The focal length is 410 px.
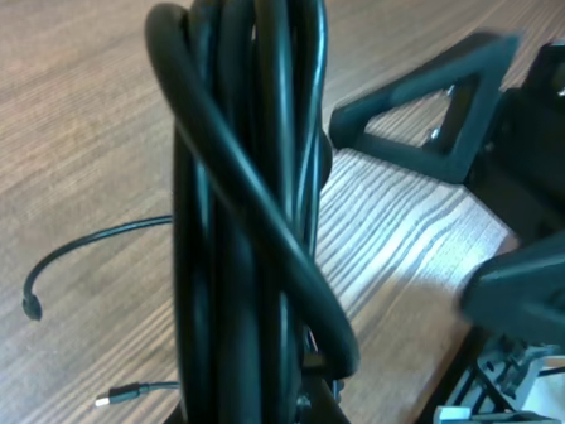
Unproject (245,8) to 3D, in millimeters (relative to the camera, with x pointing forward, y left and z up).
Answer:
(67, 6, 34)

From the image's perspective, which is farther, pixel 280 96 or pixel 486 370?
pixel 486 370

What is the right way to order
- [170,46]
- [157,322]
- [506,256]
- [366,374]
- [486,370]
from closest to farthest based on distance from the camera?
1. [170,46]
2. [506,256]
3. [157,322]
4. [366,374]
5. [486,370]

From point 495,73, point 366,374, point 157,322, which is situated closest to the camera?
point 495,73

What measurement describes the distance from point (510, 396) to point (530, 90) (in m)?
0.323

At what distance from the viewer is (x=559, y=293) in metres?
0.099

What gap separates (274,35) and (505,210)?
0.471 feet

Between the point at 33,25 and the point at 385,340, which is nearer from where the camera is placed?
the point at 33,25

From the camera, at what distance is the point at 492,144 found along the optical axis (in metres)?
0.182

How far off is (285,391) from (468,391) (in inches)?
14.59

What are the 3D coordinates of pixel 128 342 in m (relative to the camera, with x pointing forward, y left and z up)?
(0.269, 0.104, -0.088)

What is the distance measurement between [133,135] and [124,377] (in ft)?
0.566

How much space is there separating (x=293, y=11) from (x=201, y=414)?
0.065 m

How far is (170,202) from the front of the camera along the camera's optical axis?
0.305 metres

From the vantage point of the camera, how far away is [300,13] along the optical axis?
0.068 m

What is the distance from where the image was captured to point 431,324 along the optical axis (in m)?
0.389

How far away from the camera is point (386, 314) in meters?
0.369

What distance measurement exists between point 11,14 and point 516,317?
13.97 inches

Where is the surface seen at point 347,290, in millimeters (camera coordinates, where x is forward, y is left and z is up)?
(356, -55, -68)

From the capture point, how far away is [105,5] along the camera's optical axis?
1.044 ft

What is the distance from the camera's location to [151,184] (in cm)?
30.2

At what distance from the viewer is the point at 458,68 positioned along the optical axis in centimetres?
15.6

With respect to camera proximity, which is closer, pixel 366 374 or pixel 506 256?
pixel 506 256
